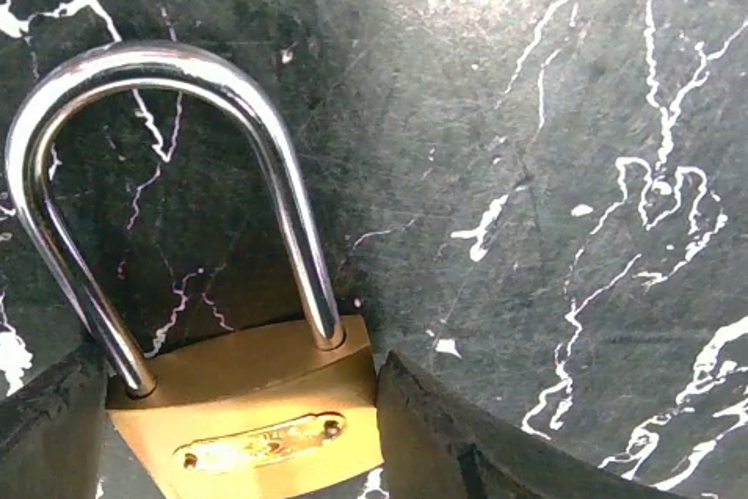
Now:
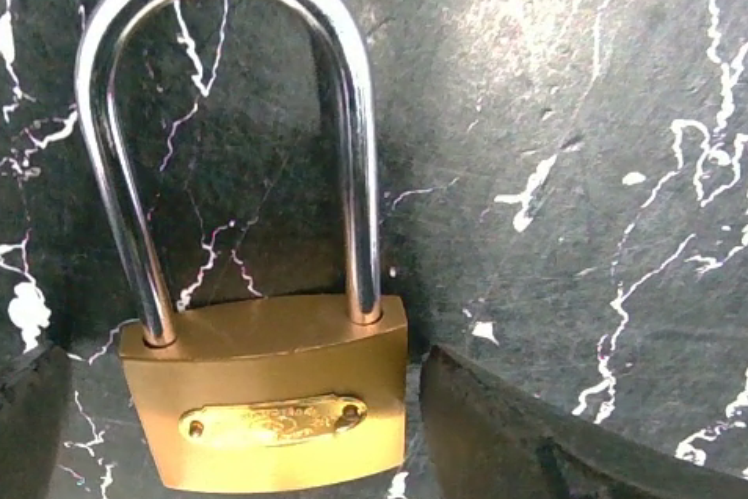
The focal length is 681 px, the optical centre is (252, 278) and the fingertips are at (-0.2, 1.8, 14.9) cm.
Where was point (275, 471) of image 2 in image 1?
[267, 485]
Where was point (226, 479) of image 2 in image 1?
[224, 497]
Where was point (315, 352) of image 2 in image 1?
[287, 382]
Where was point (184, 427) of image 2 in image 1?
[178, 461]
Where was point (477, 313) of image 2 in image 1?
[439, 332]
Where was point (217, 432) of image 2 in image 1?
[209, 461]
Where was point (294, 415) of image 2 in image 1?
[278, 437]
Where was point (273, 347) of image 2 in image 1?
[247, 384]
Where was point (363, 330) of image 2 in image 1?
[328, 355]
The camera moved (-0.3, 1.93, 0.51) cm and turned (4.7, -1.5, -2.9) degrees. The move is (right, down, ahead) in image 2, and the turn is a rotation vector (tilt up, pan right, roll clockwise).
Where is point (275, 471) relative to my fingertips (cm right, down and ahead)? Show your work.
Same point in image 1: (267, 485)
Lens distortion: small
With the camera's turn undone = (267, 485) rotated by (-4.7, 1.5, 2.9) degrees = (273, 549)
Parallax in y = 549 - 471 = 78 px
Pixels from centre = 549 - 278 = 271 px
Depth = (focal length * move down - pixels from centre * move ahead) / parallax = (681 * 1.93 - 271 * 0.51) / 78 = (1314.33 - 138.21) / 78 = 1176.12 / 78 = 15.1 cm
Right of the camera = (x - centre x) * depth / focal length = (275 - 252) * 15.1 / 681 = 0.5 cm
Down from the camera = (y - centre y) * depth / focal length = (471 - 278) * 15.1 / 681 = 4.3 cm
From the fingertips = (right, down, depth) - fingertips = (0.5, 4.3, 15.1) - (-0.2, 1.8, 14.9) = (0.7, 2.5, 0.2) cm
Would closing now pinch that exact spot? maybe
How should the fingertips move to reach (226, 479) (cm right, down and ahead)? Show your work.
Same point in image 1: (224, 497)
Lens distortion: small
With the camera's turn undone = (224, 497) rotated by (-4.7, 1.5, 2.9) degrees = (228, 559)
Parallax in y = 559 - 479 = 80 px
Pixels from centre = 559 - 278 = 281 px
Depth = (focal length * move down - pixels from centre * move ahead) / parallax = (681 * 1.93 - 281 * 0.51) / 80 = (1314.33 - 143.31) / 80 = 1171.02 / 80 = 14.6 cm
Right of the camera = (x - centre x) * depth / focal length = (226 - 252) * 14.6 / 681 = -0.6 cm
Down from the camera = (y - centre y) * depth / focal length = (479 - 278) * 14.6 / 681 = 4.3 cm
From the fingertips = (right, down, depth) - fingertips = (-0.6, 4.3, 14.6) - (-0.2, 1.8, 14.9) = (-0.4, 2.5, -0.3) cm
Would closing now pinch that exact spot? maybe
